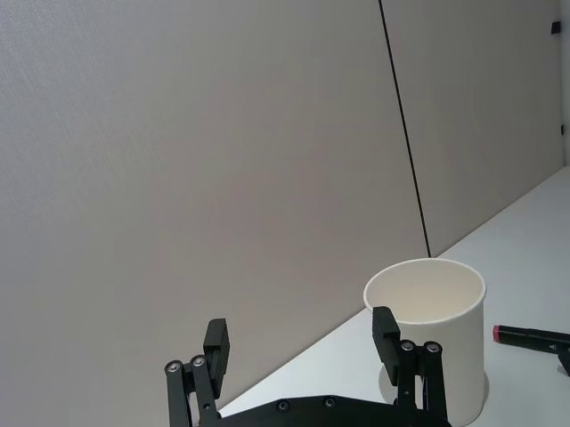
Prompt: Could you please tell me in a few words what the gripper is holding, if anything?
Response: Nothing, it appears empty.

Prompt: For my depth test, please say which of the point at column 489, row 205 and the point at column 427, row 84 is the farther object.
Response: The point at column 489, row 205

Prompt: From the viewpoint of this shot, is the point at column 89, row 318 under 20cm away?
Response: No

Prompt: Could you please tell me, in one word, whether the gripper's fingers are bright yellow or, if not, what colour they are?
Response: Black

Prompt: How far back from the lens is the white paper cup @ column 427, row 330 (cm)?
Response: 23.0cm

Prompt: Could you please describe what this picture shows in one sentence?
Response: A black two-fingered gripper is in front of a white cup on a white surface, with a dark marker-like object with a red end at the right and a plain greyish panel behind.

